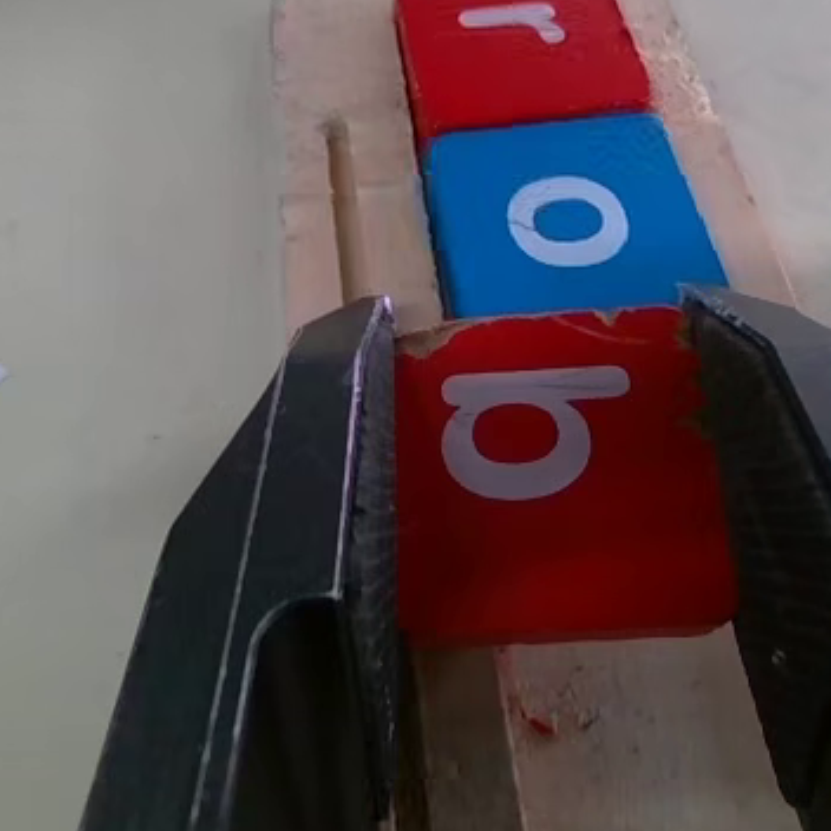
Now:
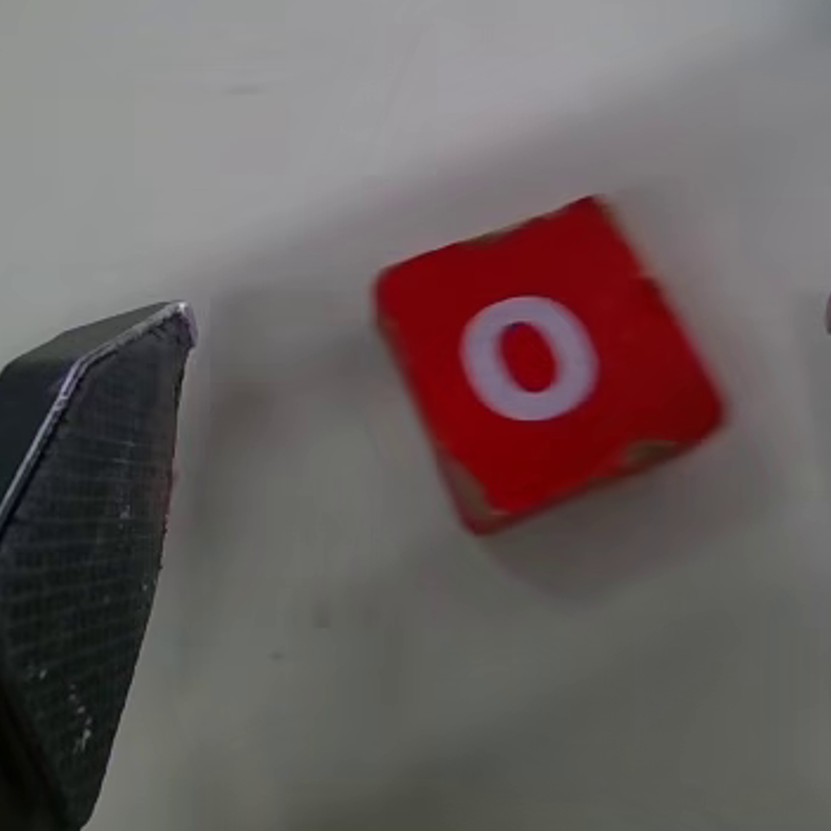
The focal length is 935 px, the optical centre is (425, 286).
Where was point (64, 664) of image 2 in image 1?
on the gripper
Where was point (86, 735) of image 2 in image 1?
on the gripper
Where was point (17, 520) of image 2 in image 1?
on the gripper
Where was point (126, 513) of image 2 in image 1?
on the gripper
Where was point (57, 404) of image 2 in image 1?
on the gripper
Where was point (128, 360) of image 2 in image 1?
on the gripper
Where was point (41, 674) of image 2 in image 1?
on the gripper
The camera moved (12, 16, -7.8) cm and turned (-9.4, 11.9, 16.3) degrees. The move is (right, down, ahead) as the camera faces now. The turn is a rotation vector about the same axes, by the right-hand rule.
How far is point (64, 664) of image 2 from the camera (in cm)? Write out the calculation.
Match in image 1: it moves with the camera, so can't triangulate
Estimated depth ≈ 6.7 cm
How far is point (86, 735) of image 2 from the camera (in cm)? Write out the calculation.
Match in image 1: it moves with the camera, so can't triangulate
Estimated depth ≈ 6.9 cm
